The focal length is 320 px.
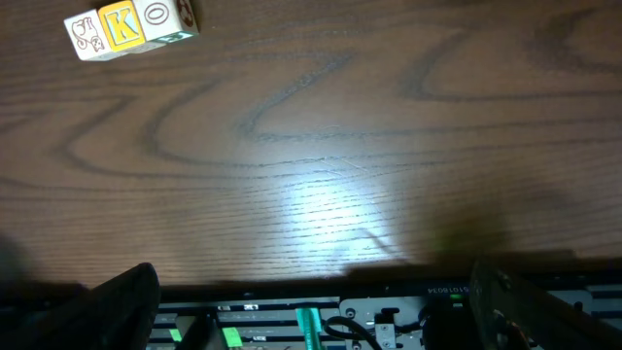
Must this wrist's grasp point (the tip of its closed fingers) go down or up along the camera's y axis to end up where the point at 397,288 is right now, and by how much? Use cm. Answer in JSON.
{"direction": "down", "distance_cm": 6.6}

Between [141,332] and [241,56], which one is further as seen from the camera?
[241,56]

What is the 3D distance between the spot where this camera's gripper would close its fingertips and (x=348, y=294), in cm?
21.5

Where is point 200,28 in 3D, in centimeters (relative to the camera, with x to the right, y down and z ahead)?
(-8.6, -11.6, 25.0)

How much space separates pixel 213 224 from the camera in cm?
30.6

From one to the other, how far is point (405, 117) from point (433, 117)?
0.85 inches

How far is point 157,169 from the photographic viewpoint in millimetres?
295

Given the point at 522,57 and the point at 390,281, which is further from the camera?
the point at 390,281

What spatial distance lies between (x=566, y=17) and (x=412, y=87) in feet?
0.356

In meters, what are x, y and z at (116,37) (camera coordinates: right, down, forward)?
(-0.142, -0.101, 0.231)

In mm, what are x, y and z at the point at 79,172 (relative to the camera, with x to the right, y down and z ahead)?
(-226, -1, 308)

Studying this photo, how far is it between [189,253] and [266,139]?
0.148 metres

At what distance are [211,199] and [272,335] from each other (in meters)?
0.155

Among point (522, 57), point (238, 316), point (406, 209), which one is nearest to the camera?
point (522, 57)

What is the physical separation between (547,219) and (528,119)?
88mm

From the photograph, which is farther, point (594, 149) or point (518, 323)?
point (594, 149)

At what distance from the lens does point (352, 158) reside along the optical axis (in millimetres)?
266

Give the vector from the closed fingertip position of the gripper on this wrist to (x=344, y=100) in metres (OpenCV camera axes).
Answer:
(0.029, -0.093, 0.158)

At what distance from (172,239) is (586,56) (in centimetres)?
37.8

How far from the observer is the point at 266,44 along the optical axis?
0.247 meters

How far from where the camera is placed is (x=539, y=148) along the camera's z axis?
0.243 meters

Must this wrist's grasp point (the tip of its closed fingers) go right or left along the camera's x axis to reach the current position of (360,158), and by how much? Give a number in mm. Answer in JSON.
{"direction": "right", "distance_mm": 44}

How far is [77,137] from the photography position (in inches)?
11.65

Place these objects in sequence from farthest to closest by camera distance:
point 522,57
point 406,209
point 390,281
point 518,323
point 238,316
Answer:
point 238,316
point 390,281
point 406,209
point 522,57
point 518,323

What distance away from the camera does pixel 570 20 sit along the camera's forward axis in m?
0.214

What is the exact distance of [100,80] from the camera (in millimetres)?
275

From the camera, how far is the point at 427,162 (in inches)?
10.20
